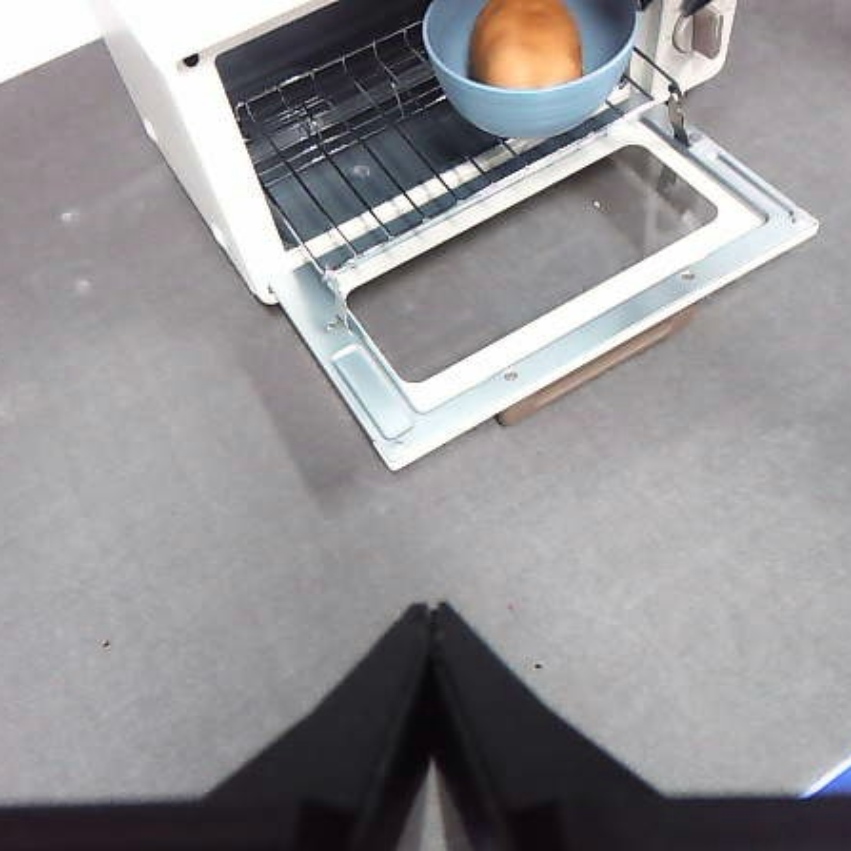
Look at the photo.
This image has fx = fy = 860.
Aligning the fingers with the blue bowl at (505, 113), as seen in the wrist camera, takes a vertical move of 82mm up.
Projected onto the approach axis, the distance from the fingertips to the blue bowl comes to 419mm.
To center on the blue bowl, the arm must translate right.
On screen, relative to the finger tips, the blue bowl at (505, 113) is higher.
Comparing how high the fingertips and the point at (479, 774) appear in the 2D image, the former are higher.
